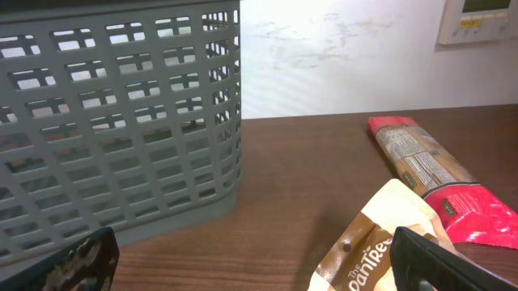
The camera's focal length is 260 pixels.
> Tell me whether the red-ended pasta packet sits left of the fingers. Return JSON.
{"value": false}
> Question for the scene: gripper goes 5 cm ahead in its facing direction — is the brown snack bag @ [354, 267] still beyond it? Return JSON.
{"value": true}
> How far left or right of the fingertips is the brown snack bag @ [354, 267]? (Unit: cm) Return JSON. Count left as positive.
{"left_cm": -8.1}
